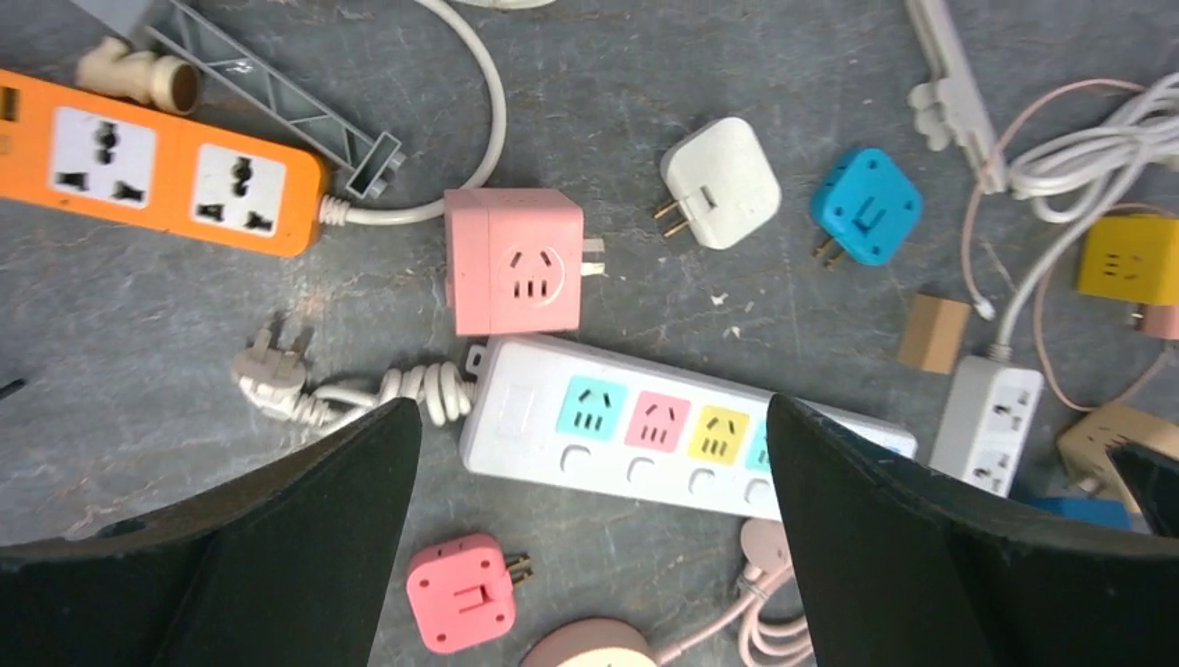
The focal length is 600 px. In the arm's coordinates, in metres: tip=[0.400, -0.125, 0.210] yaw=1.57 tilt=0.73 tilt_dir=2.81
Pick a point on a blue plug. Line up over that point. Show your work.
Blue plug: pixel (865, 204)
Spot straight below the gripper: (509, 319)
Gap right in the image ≈ 0.229 m
Gap up in the image ≈ 0.053 m
Image right, in the arm's axes = (cos(yaw), sin(yaw)) = (cos(1.57), sin(1.57)) = (0.001, 1.000)
Image up, in the arm's axes = (-sin(yaw), cos(yaw)) = (-1.000, 0.001)
Move = gap right × image right + gap up × image up = 0.229 × (0.001, 1.000) + 0.053 × (-1.000, 0.001) = (-0.053, 0.229) m
Goal = tip + move = (0.400, -0.125) + (-0.053, 0.229) = (0.347, 0.104) m
Length of the move = √((-0.053)² + 0.229²) = 0.235 m
Already lined up (within 0.02 m)? 0.235 ≥ 0.02, so no
